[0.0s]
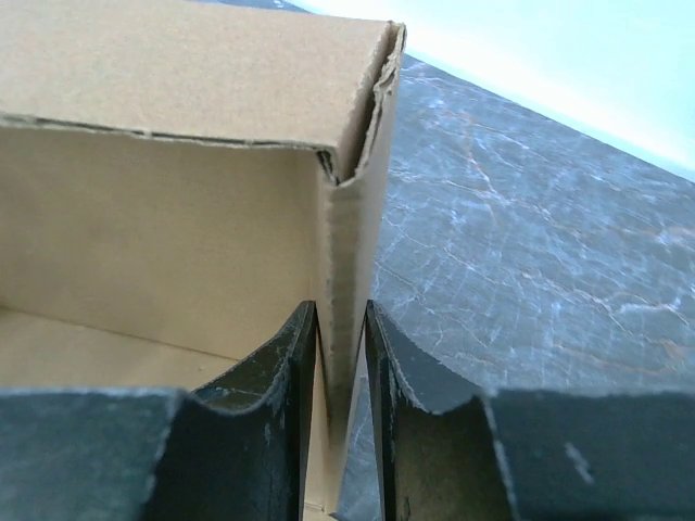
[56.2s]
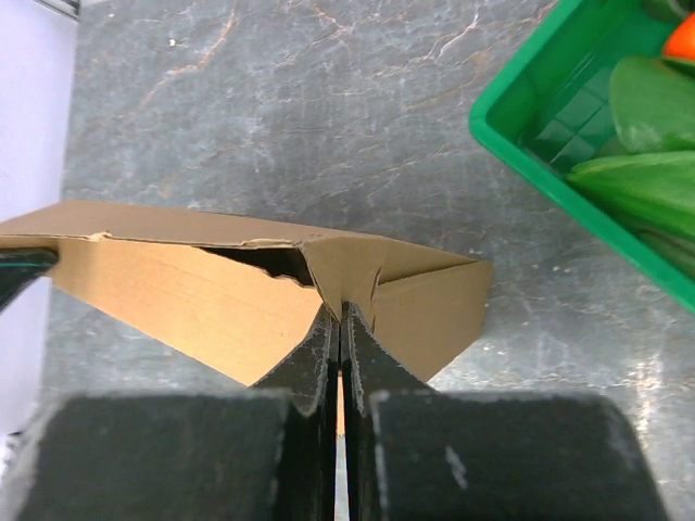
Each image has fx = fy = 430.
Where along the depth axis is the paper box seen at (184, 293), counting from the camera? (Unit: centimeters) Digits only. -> 22.1
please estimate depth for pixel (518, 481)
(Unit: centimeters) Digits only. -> 3.0
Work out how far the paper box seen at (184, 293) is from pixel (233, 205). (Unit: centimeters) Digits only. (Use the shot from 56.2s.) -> 25.7
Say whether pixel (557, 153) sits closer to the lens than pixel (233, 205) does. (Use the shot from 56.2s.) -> Yes.
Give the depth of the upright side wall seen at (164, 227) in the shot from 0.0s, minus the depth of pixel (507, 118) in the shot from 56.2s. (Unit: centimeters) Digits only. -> -10.1
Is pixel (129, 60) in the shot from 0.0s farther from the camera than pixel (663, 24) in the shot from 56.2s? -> No.
